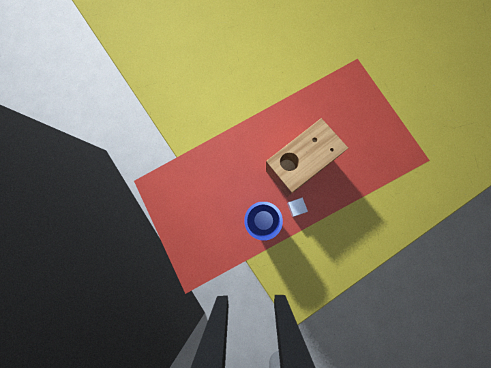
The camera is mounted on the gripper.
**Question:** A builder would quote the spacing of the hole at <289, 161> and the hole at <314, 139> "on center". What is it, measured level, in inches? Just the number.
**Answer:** 1.8

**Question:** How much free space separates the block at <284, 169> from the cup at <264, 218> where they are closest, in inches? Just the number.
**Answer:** 1.1

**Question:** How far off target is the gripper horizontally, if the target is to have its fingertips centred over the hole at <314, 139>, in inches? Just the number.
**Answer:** 6.2

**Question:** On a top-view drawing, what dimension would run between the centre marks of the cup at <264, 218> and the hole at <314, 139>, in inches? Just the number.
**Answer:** 5.1

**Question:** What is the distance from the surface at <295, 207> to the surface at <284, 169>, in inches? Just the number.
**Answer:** 2.3

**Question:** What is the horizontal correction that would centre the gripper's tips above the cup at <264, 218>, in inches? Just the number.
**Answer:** 1.2

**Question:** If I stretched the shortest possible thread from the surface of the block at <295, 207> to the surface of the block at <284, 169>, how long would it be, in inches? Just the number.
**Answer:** 0.3

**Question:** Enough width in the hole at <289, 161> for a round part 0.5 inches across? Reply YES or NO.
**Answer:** YES

